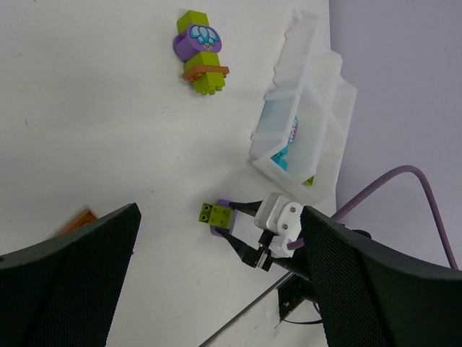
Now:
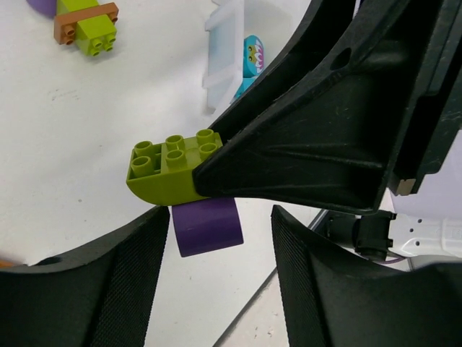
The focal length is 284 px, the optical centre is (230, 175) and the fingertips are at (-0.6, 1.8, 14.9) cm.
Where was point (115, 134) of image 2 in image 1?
[188, 150]
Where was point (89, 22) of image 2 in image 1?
[212, 75]
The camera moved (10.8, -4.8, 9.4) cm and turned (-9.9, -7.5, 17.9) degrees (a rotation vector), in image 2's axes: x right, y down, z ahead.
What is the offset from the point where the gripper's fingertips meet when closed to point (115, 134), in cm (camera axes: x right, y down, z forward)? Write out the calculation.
Match in image 1: (188, 150)
Lens distortion: small
With the camera's turn undone = (188, 150) rotated by (9.9, 7.5, -17.9) degrees = (211, 109)
Shift in x = 211 − 115 = 96 px
Pixels from centre = 211 − 230 = -19 px
Depth = (focal length × move right − pixels from centre × move ahead) ÷ shift = (284 × 10.8 − (-19) × 9.4) ÷ 96 = (3067.2 − (-178.6)) ÷ 96 = 3245.8 ÷ 96 = 33.8 cm
Right of the camera = (x − centre x) × depth ÷ focal length = (115 − 230) × 33.8 ÷ 284 = -13.7 cm
Down from the camera = (y − centre y) × depth ÷ focal length = (134 − 175) × 33.8 ÷ 284 = -4.9 cm
Offset = (right, down, depth) − fingertips = (-13.7, -4.9, 33.8) − (-0.6, 1.8, 14.9) = (-13.1, -6.7, 18.9) cm
Would the fingertips close on that exact spot? no
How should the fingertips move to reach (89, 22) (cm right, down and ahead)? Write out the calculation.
Match in image 1: (212, 75)
Lens distortion: small
With the camera's turn undone = (212, 75) rotated by (9.9, 7.5, -17.9) degrees = (209, 23)
Shift in x = 209 − 89 = 120 px
Pixels from centre = 209 − 230 = -21 px
Depth = (focal length × move right − pixels from centre × move ahead) ÷ shift = (284 × 10.8 − (-21) × 9.4) ÷ 120 = (3067.2 − (-197.4)) ÷ 120 = 3264.6 ÷ 120 = 27.2 cm
Right of the camera ≈ -13.7 cm
Down from the camera ≈ -14.8 cm
Offset = (right, down, depth) − fingertips = (-13.7, -14.8, 27.2) − (-0.6, 1.8, 14.9) = (-13.1, -16.6, 12.3) cm
Would the fingertips close on that exact spot? no
